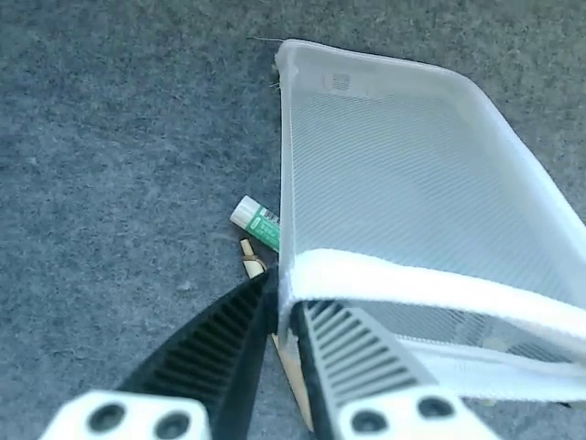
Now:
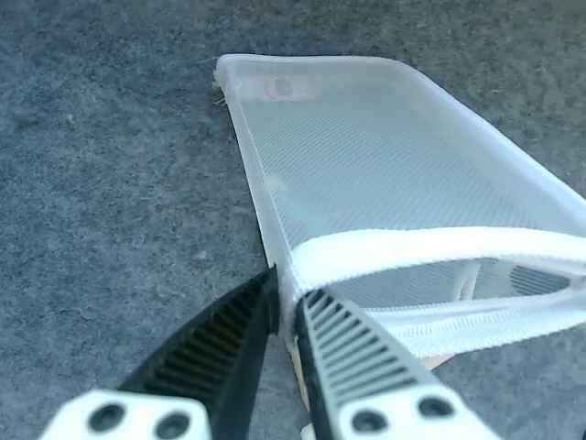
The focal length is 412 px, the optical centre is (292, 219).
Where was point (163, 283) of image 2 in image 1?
[151, 317]
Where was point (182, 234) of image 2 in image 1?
[163, 265]
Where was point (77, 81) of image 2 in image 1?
[37, 120]
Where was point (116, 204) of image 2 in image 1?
[93, 243]
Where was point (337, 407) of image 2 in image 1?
on the gripper
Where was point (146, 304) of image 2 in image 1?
[137, 339]
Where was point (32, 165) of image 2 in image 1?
[4, 212]
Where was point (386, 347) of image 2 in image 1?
on the gripper
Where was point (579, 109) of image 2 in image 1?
[566, 90]
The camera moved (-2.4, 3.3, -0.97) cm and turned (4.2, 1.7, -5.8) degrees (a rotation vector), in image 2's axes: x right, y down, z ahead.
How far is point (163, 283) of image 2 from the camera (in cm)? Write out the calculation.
Same point in image 1: (151, 317)
Lens distortion: small
Without the rotation = (151, 317) rotated by (-4.2, -1.7, 5.8) degrees = (123, 335)
Parallax in y = 335 - 283 = 52 px
Pixels from centre = 335 - 219 = 116 px
Depth = (focal length * move down - pixels from centre * move ahead) / parallax = (412 * 3.3 - 116 * (-0.97)) / 52 = (1359.6 - (-112.52)) / 52 = 1472.12 / 52 = 28.3 cm
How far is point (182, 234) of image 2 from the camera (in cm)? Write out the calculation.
Same point in image 1: (163, 265)
Lens distortion: small
Without the rotation = (163, 265) rotated by (-4.2, -1.7, 5.8) degrees = (142, 282)
Parallax in y = 282 - 234 = 48 px
Pixels from centre = 282 - 219 = 63 px
Depth = (focal length * move down - pixels from centre * move ahead) / parallax = (412 * 3.3 - 63 * (-0.97)) / 48 = (1359.6 - (-61.11)) / 48 = 1420.71 / 48 = 29.6 cm
